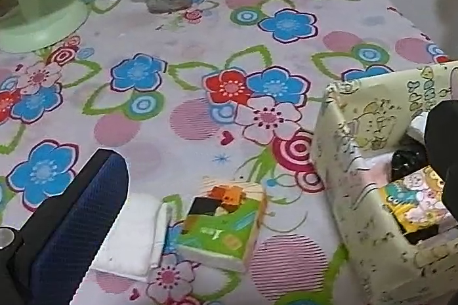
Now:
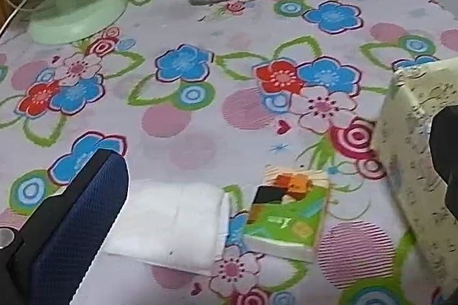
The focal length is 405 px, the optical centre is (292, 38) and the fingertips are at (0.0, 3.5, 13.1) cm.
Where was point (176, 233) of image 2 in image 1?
[117, 240]
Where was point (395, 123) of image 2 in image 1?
[325, 139]
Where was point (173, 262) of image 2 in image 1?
[113, 268]
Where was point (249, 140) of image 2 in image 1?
[193, 151]
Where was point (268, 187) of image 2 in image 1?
[203, 199]
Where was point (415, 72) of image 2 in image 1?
[347, 88]
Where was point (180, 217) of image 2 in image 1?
[121, 225]
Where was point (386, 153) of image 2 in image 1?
[321, 168]
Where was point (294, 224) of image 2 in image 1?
[225, 236]
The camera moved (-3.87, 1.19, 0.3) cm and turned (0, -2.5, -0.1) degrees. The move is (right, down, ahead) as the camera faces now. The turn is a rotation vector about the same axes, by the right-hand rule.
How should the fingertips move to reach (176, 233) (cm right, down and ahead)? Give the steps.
Match in image 1: (117, 240)
Lens distortion: too large to triangulate
Depth ≈ 26.0 cm
Right of the camera ≈ -8.4 cm
Down from the camera ≈ 14.1 cm
Offset = (right, down, depth) − fingertips = (-8.4, 14.1, 26.0) − (0.0, 3.5, 13.1) = (-8.4, 10.6, 12.9) cm
Between the fingers? no
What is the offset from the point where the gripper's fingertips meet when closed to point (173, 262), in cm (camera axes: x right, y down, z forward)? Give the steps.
Match in image 1: (113, 268)
Lens distortion: too large to triangulate
Depth ≈ 24.9 cm
Right of the camera ≈ -8.5 cm
Down from the camera ≈ 16.1 cm
Offset = (right, down, depth) − fingertips = (-8.5, 16.1, 24.9) − (0.0, 3.5, 13.1) = (-8.5, 12.6, 11.8) cm
Between the fingers? no
